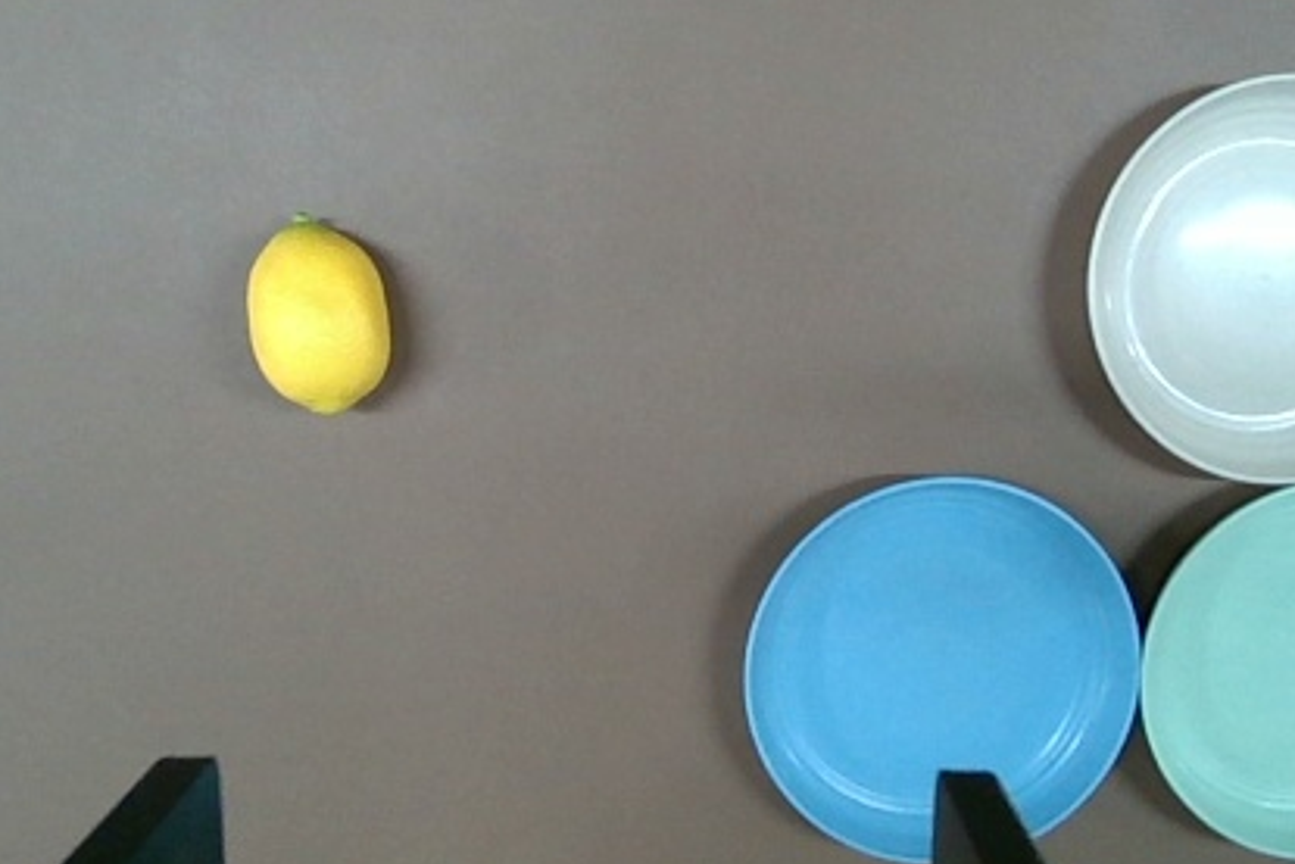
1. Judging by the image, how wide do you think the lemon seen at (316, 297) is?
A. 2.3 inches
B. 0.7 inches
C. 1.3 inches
A
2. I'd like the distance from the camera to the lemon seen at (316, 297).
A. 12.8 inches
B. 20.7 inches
B
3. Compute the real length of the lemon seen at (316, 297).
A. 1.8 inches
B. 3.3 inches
B
